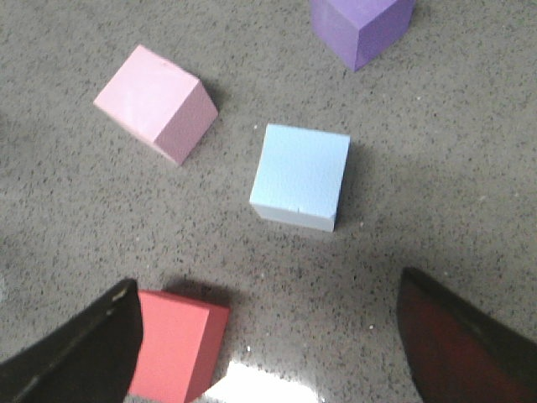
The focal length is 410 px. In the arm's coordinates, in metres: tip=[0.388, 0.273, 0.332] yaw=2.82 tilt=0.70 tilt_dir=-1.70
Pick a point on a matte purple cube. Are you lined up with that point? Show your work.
Matte purple cube: at (357, 28)
Spot straight below the gripper: (321, 320)
Gap right in the image ≈ 0.043 m
Gap up in the image ≈ 0.204 m
Image right, in the arm's axes = (cos(yaw), sin(yaw)) = (cos(2.82), sin(2.82)) = (-0.949, 0.316)
Image up, in the arm's axes = (-sin(yaw), cos(yaw)) = (-0.316, -0.949)
Move = gap right × image right + gap up × image up = 0.043 × (-0.949, 0.316) + 0.204 × (-0.316, -0.949) = (-0.105, -0.180) m
New position = tip + move = (0.388, 0.273) + (-0.105, -0.180) = (0.283, 0.093) m
Distance to move = √((-0.105)² + (-0.180)²) = 0.208 m
Lined up (within 0.02 m)? 0.208 ≥ 0.02, so no
